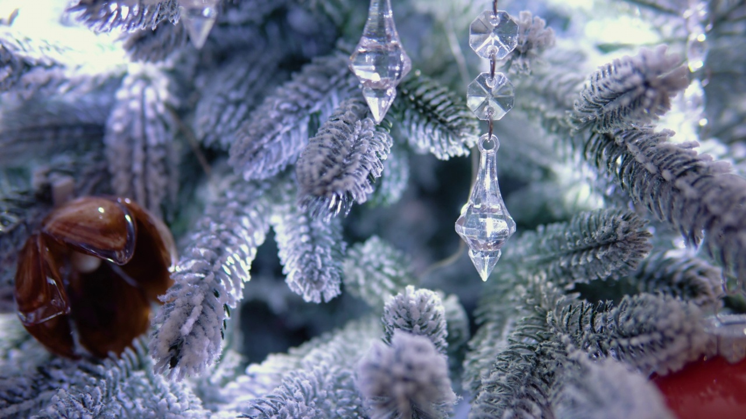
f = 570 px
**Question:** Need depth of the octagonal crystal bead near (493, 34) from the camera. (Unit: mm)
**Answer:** The depth is 165 mm.

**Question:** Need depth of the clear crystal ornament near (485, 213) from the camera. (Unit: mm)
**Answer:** The depth is 167 mm.

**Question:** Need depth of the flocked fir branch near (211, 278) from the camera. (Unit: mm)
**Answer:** The depth is 164 mm.

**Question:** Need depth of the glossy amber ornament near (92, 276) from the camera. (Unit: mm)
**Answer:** The depth is 197 mm.

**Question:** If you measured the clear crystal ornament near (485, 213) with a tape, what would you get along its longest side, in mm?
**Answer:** Somewhere around 43 mm.

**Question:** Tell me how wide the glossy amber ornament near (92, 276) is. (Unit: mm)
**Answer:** Roughly 47 mm.

